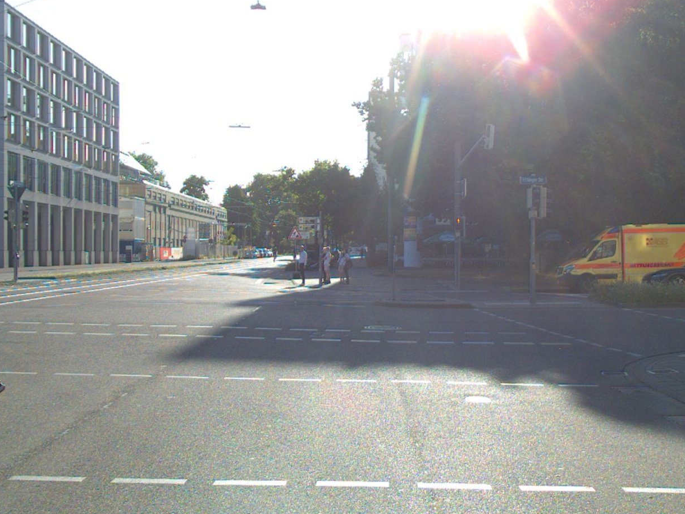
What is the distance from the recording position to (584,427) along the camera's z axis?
835 cm

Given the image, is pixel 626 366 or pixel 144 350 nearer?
pixel 626 366

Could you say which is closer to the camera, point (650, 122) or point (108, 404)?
point (108, 404)

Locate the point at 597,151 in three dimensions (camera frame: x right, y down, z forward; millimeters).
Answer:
(11716, -4616, 41076)

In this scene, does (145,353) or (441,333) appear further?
(441,333)

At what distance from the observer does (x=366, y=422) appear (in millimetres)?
8411

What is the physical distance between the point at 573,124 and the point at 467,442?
122ft

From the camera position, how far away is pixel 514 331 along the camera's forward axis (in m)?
18.1

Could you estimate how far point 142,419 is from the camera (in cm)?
847

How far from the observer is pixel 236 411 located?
8.96m

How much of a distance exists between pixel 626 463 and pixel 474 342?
9.21 metres

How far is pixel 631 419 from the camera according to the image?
8.81 meters

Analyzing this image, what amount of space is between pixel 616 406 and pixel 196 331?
9534 mm

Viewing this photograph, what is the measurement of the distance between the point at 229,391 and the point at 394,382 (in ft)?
6.85

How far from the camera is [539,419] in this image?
347 inches

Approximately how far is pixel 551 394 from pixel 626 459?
3.31 meters

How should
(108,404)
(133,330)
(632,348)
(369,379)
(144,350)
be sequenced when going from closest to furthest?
(108,404), (369,379), (144,350), (632,348), (133,330)

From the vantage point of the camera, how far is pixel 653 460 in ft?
23.0

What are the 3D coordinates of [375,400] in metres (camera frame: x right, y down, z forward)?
(0.36, 1.48, 9.79)

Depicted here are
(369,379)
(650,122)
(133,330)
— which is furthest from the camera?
(650,122)

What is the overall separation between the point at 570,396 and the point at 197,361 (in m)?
5.33

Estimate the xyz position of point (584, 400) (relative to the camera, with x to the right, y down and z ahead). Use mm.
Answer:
(2711, 1528, 10054)

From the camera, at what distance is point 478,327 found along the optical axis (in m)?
18.9
